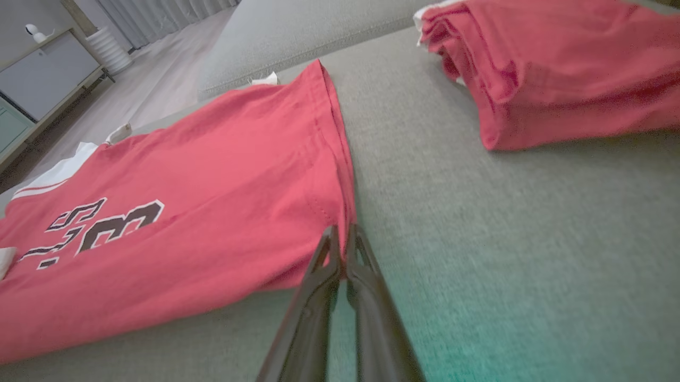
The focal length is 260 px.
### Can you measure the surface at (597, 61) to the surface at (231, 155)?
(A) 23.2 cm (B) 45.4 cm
A

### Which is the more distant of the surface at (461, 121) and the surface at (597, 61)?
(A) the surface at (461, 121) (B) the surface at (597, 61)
A

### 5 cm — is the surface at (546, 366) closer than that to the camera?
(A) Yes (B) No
B

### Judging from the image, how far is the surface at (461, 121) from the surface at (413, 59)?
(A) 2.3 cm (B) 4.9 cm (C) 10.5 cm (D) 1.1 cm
C

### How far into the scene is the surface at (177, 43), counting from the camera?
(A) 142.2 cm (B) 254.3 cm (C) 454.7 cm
B

